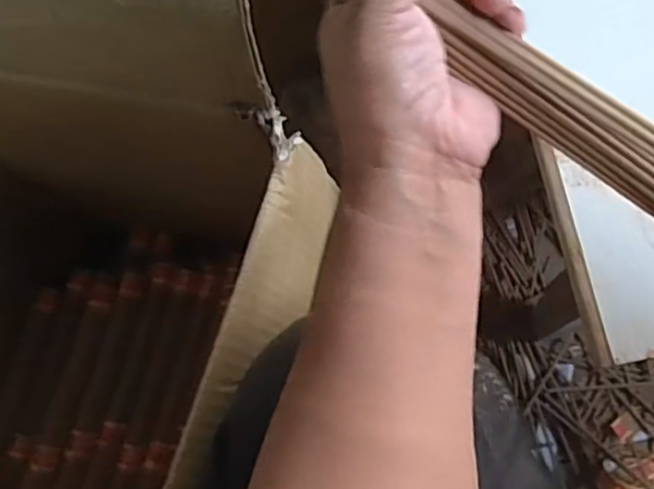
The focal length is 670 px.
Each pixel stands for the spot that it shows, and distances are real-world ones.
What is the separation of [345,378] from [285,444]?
3.7 cm

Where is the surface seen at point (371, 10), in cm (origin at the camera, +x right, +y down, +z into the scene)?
(1.7, -8.5, 23.9)

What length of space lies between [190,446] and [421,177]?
20.9 cm

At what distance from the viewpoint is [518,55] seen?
24.9 centimetres

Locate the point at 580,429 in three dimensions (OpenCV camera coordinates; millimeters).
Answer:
(276, 199, 713)

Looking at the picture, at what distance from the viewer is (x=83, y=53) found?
0.424 meters

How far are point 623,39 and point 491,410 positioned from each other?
0.235 m

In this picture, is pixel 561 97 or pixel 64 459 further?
pixel 64 459

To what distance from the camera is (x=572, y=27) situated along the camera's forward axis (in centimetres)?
38.9

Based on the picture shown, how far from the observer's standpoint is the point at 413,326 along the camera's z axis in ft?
0.835

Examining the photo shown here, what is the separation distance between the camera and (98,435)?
0.708 metres

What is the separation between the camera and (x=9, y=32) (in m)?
0.426

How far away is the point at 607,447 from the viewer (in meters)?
0.701

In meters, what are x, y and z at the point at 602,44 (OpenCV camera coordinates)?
(0.170, -0.123, 0.383)

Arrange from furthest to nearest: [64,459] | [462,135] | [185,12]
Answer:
[64,459]
[185,12]
[462,135]

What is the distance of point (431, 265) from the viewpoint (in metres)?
0.255

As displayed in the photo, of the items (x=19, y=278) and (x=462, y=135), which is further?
(x=19, y=278)

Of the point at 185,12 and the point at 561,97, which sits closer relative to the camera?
the point at 561,97

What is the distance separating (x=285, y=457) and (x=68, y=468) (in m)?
0.499

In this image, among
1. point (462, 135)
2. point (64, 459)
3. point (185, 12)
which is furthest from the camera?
point (64, 459)

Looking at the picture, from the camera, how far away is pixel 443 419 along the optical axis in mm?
267

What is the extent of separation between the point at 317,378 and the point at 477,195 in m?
0.094

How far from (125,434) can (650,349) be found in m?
0.525
